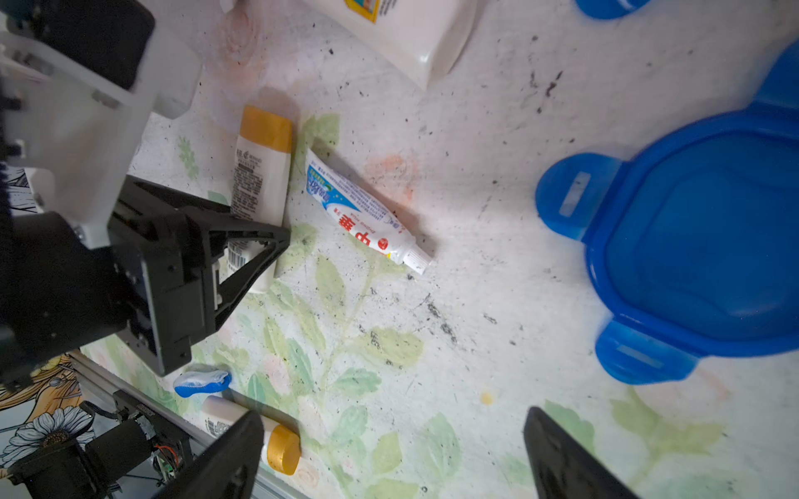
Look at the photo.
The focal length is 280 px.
fingertips to the tiny toothpaste tube ... 108 mm
L/R offset to the loose blue four-tabbed lid ... Right 118 mm
